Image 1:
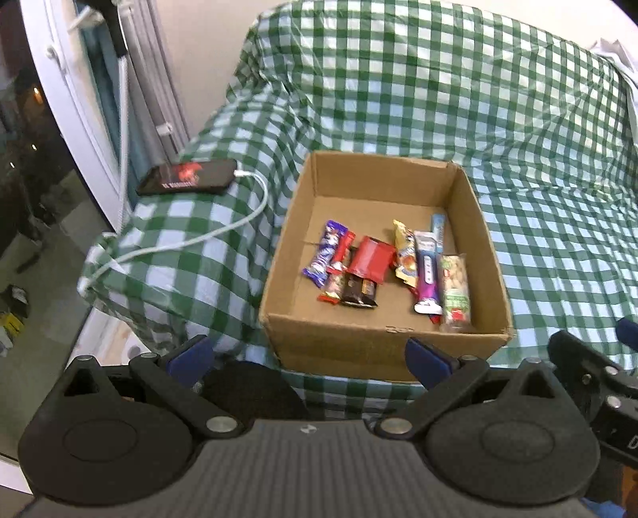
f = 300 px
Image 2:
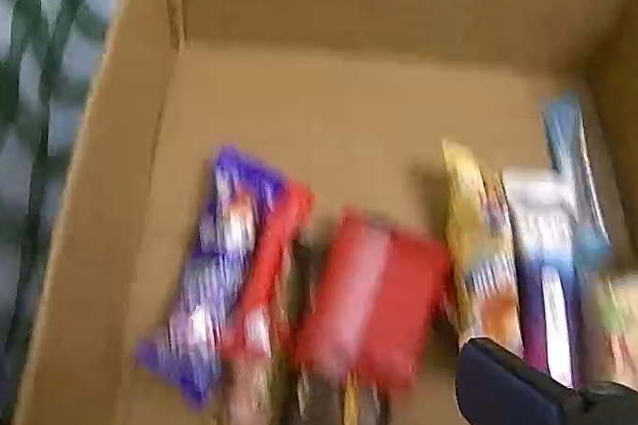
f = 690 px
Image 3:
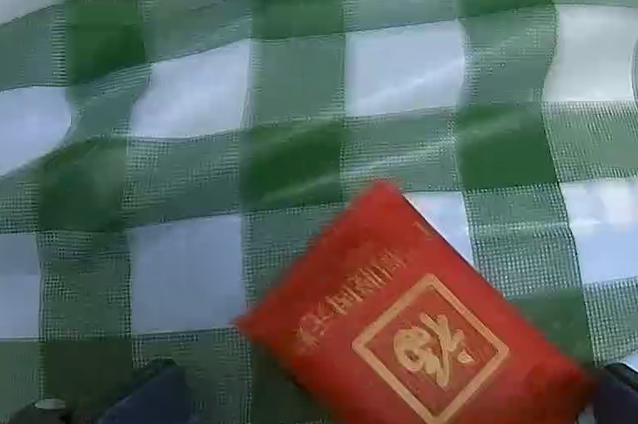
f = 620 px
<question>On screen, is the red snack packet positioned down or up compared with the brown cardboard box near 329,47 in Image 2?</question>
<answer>Down.</answer>
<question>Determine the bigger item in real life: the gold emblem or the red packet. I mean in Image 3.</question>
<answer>The red packet.</answer>
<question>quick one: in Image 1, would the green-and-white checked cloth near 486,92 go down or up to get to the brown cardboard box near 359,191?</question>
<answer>Down.</answer>
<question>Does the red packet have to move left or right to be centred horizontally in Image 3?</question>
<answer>Left.</answer>
